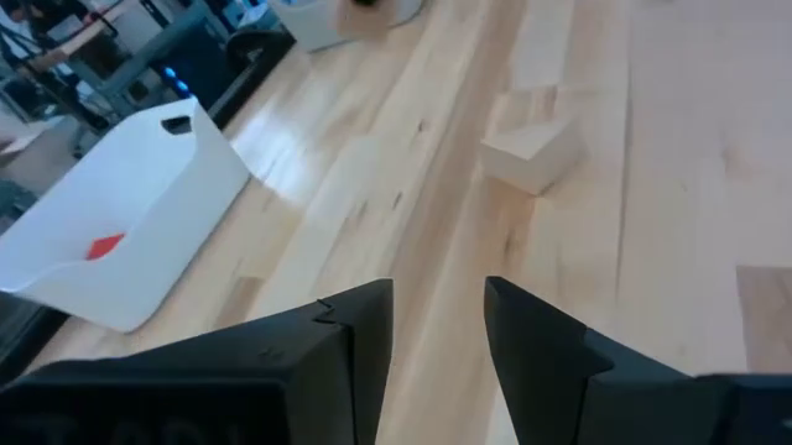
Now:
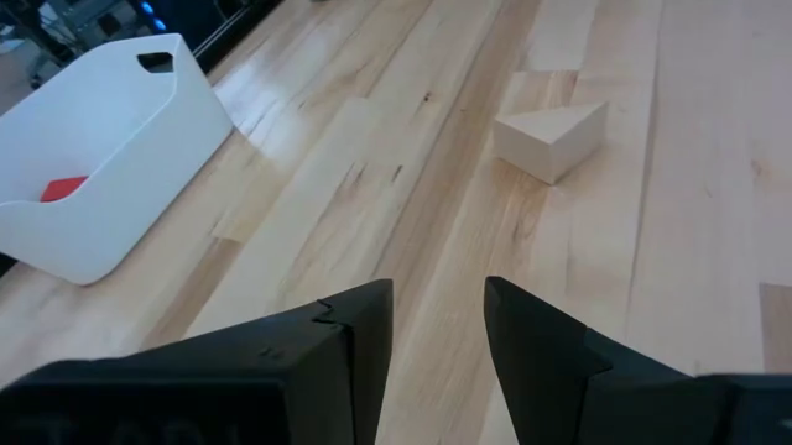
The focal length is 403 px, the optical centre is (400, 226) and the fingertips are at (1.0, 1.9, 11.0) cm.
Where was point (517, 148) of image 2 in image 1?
[502, 166]
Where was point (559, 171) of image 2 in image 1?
[544, 182]
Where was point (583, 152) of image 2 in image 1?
[564, 162]
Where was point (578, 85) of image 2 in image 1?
[558, 100]
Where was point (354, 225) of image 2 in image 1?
[362, 252]
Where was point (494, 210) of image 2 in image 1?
[487, 225]
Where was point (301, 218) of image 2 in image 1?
[314, 251]
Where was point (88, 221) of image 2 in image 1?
[127, 273]
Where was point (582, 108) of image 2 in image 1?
[555, 122]
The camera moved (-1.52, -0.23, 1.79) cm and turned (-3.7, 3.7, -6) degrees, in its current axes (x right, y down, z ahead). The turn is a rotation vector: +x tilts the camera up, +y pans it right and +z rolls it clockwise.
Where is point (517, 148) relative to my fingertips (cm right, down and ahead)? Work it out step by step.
In image 1: (502, 166)
Lens distortion: small
Without the rotation = (502, 166) rotated by (3.7, -3.7, 6) degrees = (483, 150)
Parallax in x = 483 - 517 = -34 px
Pixels from centre = 483 - 400 = 83 px
Depth = (focal length * move right - pixels from centre * move ahead) / parallax = (403 * (-1.52) - 83 * 1.79) / (-34) = (-612.56 - 148.57) / (-34) = -761.13 / (-34) = 22.4 cm
Right of the camera = (x - centre x) * depth / focal length = (517 - 400) * 22.4 / 403 = 6.5 cm
Down from the camera = (y - centre y) * depth / focal length = (148 - 226) * 22.4 / 403 = -4.3 cm
From the fingertips = (right, down, depth) - fingertips = (6.5, -4.3, 22.4) - (1.0, 1.9, 11.0) = (5.5, -6.2, 11.4) cm
Between the fingers? no
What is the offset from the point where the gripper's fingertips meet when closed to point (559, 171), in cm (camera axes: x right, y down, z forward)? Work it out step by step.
In image 1: (544, 182)
Lens distortion: small
Without the rotation = (544, 182) rotated by (3.7, -3.7, 6) degrees = (521, 171)
Parallax in x = 521 - 559 = -38 px
Pixels from centre = 521 - 400 = 121 px
Depth = (focal length * move right - pixels from centre * move ahead) / parallax = (403 * (-1.52) - 121 * 1.79) / (-38) = (-612.56 - 216.59) / (-38) = -829.15 / (-38) = 21.8 cm
Right of the camera = (x - centre x) * depth / focal length = (559 - 400) * 21.8 / 403 = 8.6 cm
Down from the camera = (y - centre y) * depth / focal length = (171 - 226) * 21.8 / 403 = -3.0 cm
From the fingertips = (right, down, depth) - fingertips = (8.6, -3.0, 21.8) - (1.0, 1.9, 11.0) = (7.6, -4.9, 10.8) cm
Between the fingers? no
